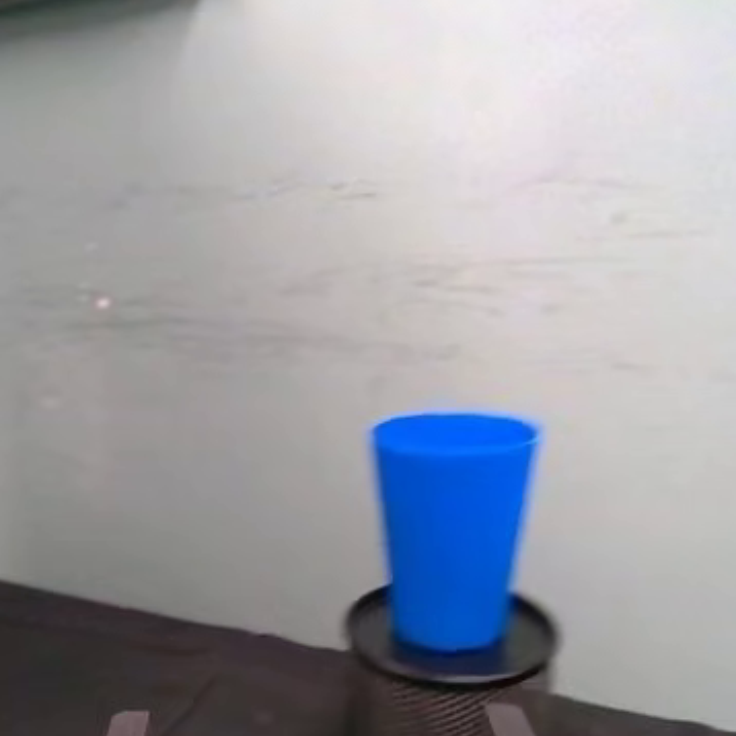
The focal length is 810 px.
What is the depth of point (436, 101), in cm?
66.3
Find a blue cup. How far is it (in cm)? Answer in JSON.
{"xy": [453, 469], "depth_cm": 28.0}
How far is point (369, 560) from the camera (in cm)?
81.0
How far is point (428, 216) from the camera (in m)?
0.693
